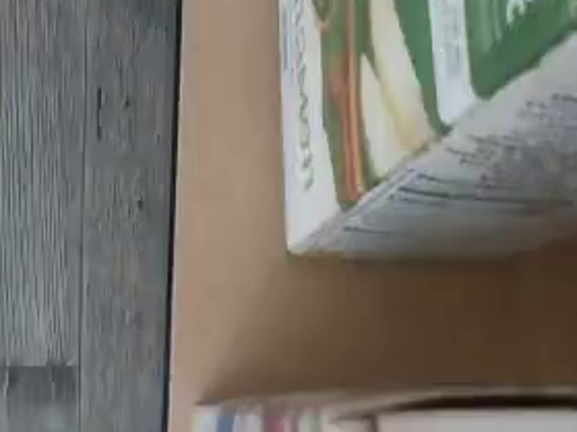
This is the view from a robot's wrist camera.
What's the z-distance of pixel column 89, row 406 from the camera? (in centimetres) 39.4 cm
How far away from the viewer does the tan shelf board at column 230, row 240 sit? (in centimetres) 32.8 cm
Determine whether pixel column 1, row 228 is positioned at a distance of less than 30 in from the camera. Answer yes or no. Yes
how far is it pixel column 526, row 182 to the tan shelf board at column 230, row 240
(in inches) 5.1 in
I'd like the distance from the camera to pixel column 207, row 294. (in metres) 0.325 m
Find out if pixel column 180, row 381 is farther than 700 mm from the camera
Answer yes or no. No
